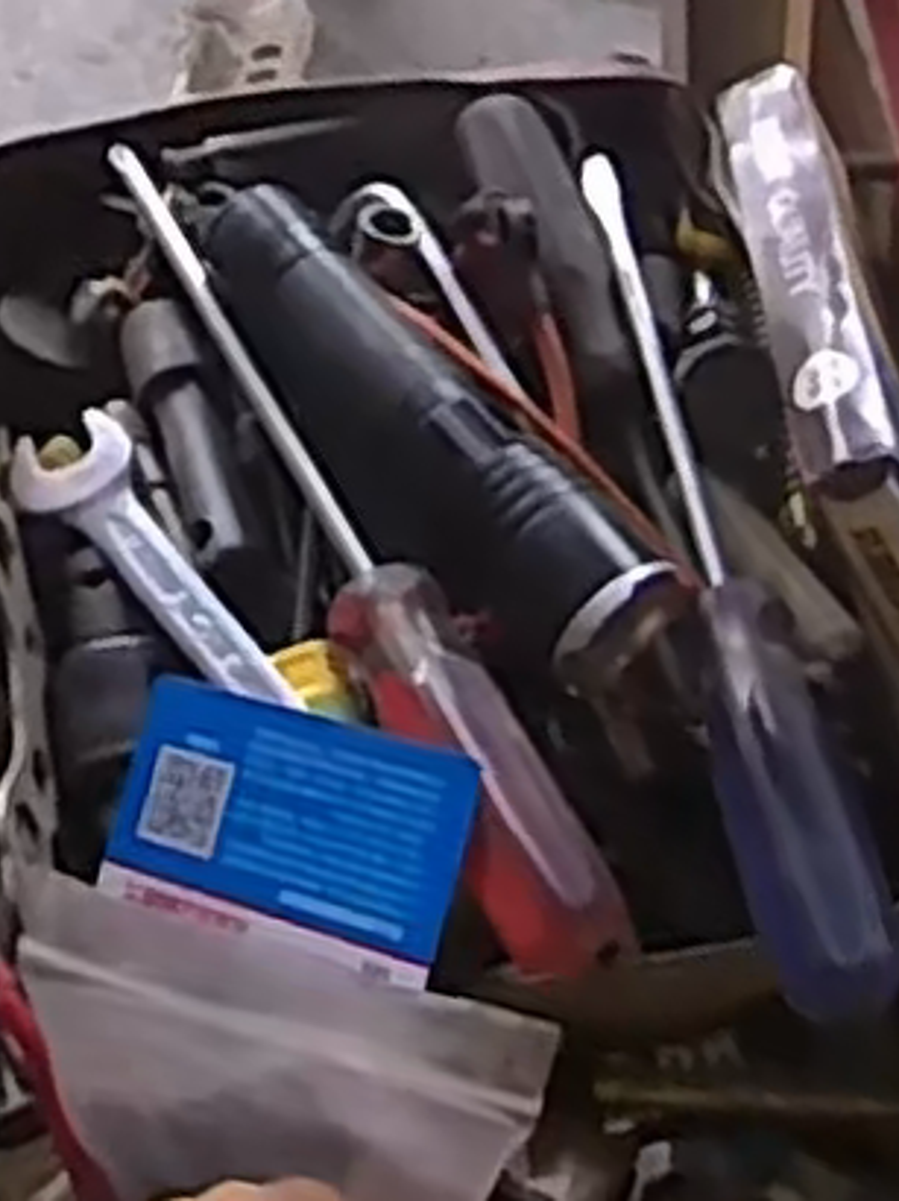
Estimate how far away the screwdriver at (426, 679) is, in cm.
41.1
